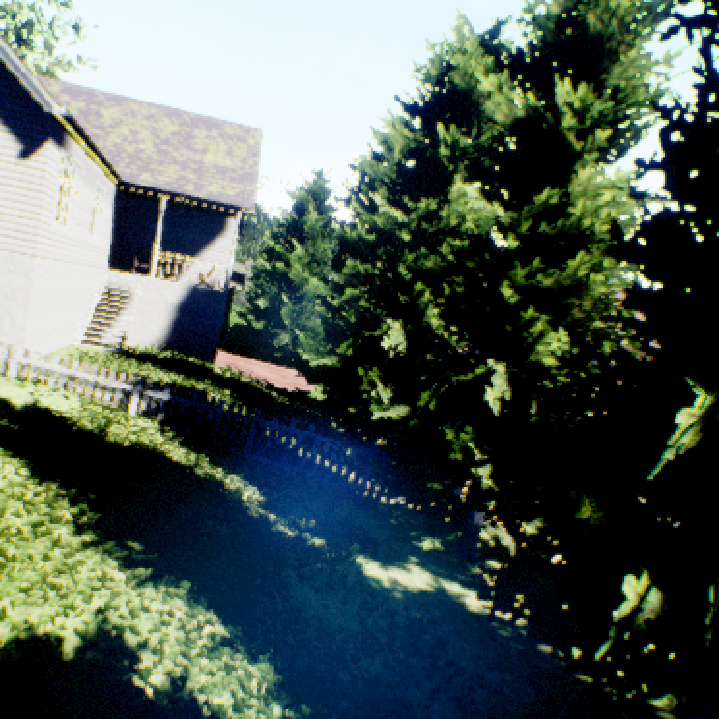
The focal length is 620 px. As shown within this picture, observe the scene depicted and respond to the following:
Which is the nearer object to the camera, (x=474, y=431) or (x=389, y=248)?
(x=474, y=431)

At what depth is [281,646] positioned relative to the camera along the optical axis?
22.0ft

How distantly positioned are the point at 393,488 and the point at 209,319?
16.5 m

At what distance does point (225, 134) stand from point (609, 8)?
21.6m

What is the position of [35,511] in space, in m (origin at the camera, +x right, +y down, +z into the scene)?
(-4.04, 1.90, 7.25)

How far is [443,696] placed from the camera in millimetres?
6955

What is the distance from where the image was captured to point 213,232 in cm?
2735

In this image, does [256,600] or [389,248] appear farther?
[389,248]

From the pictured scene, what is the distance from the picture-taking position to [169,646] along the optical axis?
5.69m

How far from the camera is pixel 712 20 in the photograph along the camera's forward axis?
584 centimetres

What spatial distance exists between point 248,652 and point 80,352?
574 inches

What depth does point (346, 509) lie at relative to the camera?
12.7 metres

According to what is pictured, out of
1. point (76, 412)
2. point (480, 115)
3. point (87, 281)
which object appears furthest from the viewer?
point (87, 281)

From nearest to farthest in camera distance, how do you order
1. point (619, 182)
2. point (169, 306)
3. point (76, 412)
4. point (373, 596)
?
1. point (373, 596)
2. point (619, 182)
3. point (76, 412)
4. point (169, 306)

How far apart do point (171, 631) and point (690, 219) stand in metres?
6.96

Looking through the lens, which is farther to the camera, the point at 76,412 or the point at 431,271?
the point at 431,271

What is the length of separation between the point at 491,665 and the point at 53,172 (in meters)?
14.4

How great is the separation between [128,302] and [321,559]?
708 inches

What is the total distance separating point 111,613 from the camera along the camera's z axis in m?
5.85

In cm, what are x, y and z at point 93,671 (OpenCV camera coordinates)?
(-228, 268, 496)

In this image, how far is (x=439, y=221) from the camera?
14702mm

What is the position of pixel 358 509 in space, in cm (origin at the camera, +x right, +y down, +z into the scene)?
(-7, 319, 1291)

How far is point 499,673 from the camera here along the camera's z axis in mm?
7801
